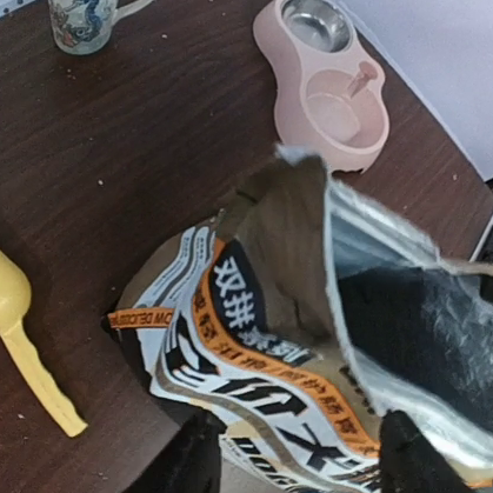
Is the mug at (77, 17) right of the gripper or left of it?
left
To center the gripper's aim on the mug at (77, 17), which vertical direction in the camera picture?
up
Tool tip moves 10 centimetres along its heading. Still short of the mug at (77, 17) afterwards? Yes or no?
yes
